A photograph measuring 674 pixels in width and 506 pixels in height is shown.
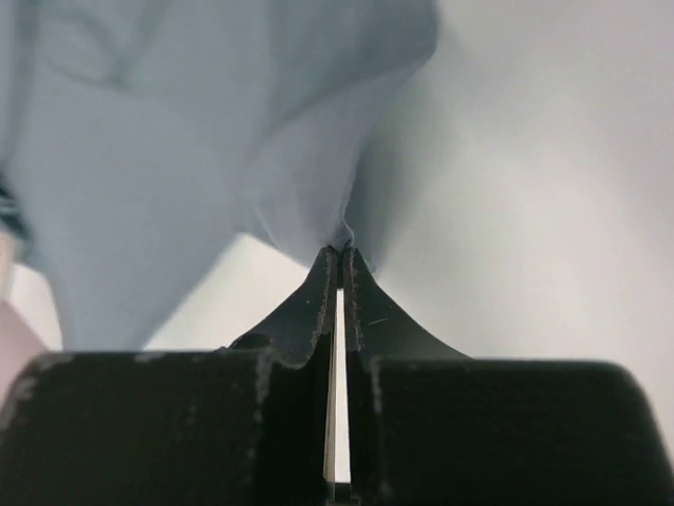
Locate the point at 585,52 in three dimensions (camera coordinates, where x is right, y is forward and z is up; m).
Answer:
(0.115, 0.186, 0.090)

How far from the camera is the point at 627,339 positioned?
218mm

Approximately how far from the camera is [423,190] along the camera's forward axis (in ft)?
0.795

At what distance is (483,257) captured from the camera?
24.0 centimetres

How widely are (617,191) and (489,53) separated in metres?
0.094

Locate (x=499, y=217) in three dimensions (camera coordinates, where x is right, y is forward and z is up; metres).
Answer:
(0.091, 0.228, 0.015)

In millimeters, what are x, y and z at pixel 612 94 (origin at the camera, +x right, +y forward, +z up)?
(128, 186, 70)

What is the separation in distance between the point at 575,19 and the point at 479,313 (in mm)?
164

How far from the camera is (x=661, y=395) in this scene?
21.9 cm

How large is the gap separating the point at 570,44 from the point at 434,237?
12.0 cm

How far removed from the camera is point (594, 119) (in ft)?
0.630

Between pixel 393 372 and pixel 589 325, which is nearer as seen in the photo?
pixel 393 372

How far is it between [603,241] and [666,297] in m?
0.043

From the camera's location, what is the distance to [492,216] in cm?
23.0

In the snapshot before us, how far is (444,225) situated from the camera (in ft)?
0.803

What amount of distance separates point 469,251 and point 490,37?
11.5 cm

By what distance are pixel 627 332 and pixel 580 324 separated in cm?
2.3

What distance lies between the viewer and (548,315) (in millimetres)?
233

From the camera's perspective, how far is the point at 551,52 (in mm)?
192
